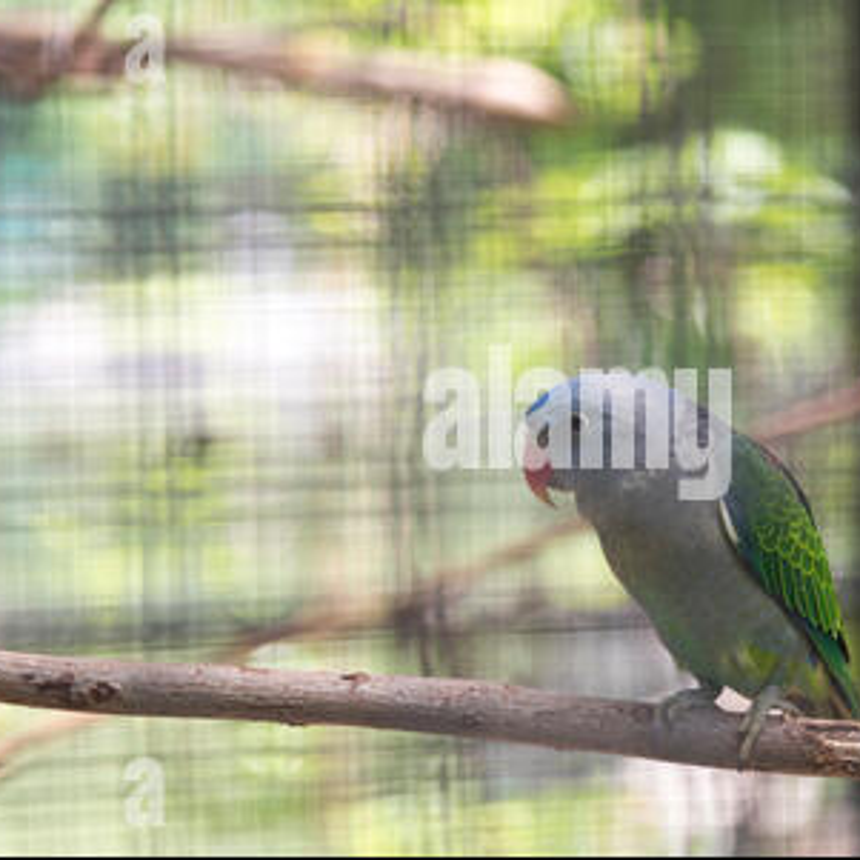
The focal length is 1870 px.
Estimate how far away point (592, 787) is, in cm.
99.2
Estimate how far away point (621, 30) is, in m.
0.90
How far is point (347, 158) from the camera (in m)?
0.93
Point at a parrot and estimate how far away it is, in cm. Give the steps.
Location: (698, 544)
Edges: (570, 381), (835, 715)
Span in the image = √((835 - 570)² + (715 - 381)²) = 426 px
True span ≈ 17.0 cm
Distance = focal length · true span / span in the image = 1870 · 17.0 / 426 = 74.6 cm
